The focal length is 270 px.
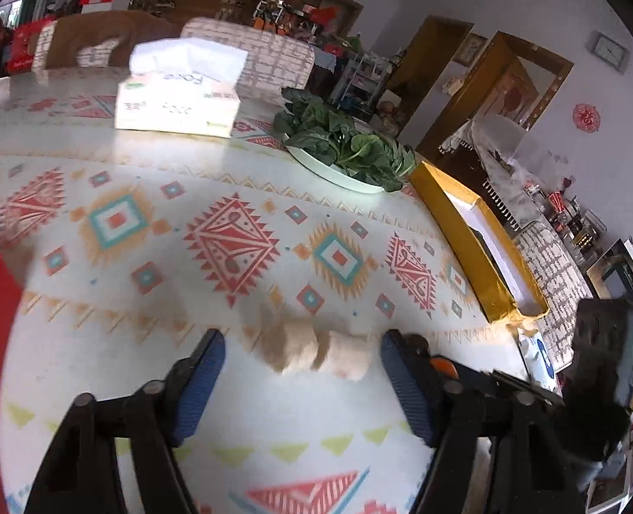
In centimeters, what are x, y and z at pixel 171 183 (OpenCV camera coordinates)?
(-12.3, -6.3, 19.7)

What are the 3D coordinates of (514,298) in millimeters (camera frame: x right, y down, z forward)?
(375, 75, 396)

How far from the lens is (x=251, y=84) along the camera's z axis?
63.8 cm

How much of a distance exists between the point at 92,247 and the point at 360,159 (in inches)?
11.25

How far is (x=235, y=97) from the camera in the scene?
24.1 centimetres

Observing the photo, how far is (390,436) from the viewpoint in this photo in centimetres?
14.3

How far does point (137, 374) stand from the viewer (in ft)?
0.34

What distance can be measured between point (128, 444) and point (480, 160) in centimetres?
181.4

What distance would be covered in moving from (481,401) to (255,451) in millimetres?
109

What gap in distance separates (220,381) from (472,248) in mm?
341

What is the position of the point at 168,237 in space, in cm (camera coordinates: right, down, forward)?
(-10.2, -1.4, 16.4)

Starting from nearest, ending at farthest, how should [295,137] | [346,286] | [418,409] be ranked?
[418,409] → [346,286] → [295,137]

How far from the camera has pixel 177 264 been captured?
0.16 m

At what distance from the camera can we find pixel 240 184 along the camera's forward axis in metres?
0.23

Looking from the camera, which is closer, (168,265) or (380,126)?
(168,265)

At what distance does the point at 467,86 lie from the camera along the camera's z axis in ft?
6.34

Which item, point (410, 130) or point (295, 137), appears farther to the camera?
point (410, 130)

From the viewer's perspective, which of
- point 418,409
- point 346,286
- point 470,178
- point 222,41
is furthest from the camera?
point 470,178

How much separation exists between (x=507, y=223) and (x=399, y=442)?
1.46 meters

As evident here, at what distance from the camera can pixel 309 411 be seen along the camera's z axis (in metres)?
0.14

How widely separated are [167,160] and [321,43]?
272.7cm

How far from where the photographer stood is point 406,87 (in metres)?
2.89

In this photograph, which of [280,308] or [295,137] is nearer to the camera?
[280,308]
